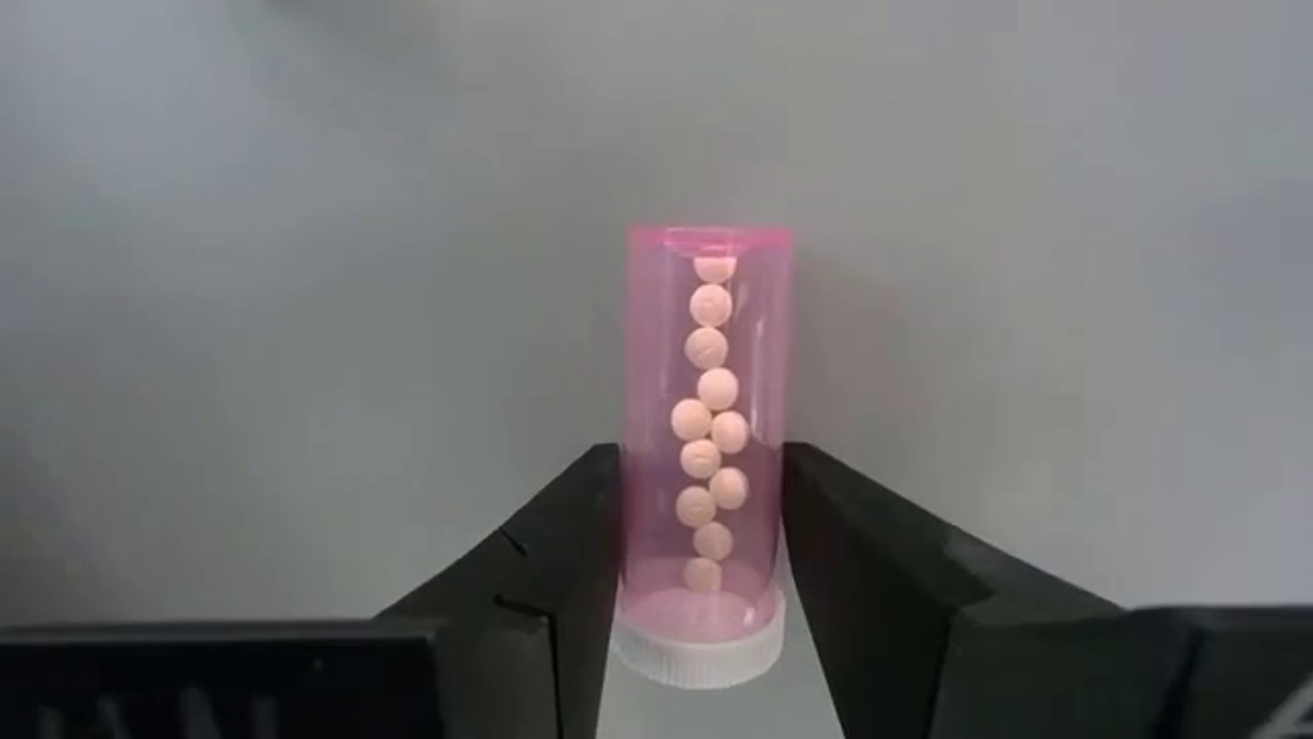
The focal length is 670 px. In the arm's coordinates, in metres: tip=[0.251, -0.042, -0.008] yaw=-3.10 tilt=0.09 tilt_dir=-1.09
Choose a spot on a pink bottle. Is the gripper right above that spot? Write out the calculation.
Pink bottle: pixel (704, 411)
Going straight down, the gripper lands at: (718, 482)
Error right in the picture ≈ -0.003 m
Error up in the picture ≈ 0.016 m
Picture right, in the arm's axes = (cos(yaw), sin(yaw)) = (cos(-3.10), sin(-3.10)) = (-0.999, -0.042)
Picture up, in the arm's axes = (-sin(yaw), cos(yaw)) = (0.042, -0.999)
Move = error right × picture right + error up × picture up = -0.003 × (-0.999, -0.042) + 0.016 × (0.042, -0.999) = (0.004, -0.016) m
Target = tip + move = (0.251, -0.042) + (0.004, -0.016) = (0.255, -0.058) m
Distance to move = √(0.004² + (-0.016)²) = 0.016 m
Lined up (within 0.02 m)? 0.016 < 0.02, so yes
